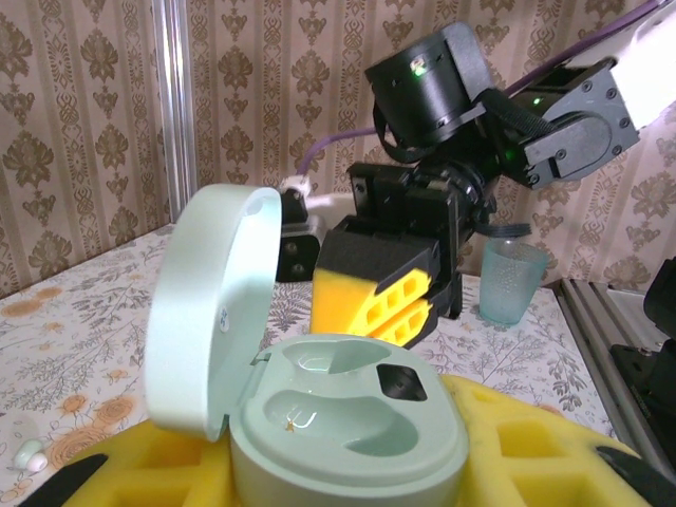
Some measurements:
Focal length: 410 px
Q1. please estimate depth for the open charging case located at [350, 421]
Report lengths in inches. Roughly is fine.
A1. 3 inches

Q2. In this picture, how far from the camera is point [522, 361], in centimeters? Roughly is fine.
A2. 47 centimeters

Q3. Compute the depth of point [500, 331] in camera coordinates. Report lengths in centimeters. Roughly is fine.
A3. 53 centimeters

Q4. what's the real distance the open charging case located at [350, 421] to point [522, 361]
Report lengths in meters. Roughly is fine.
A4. 0.46 meters

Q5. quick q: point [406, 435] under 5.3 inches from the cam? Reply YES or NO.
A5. YES

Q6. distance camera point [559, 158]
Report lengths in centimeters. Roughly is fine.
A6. 25 centimeters

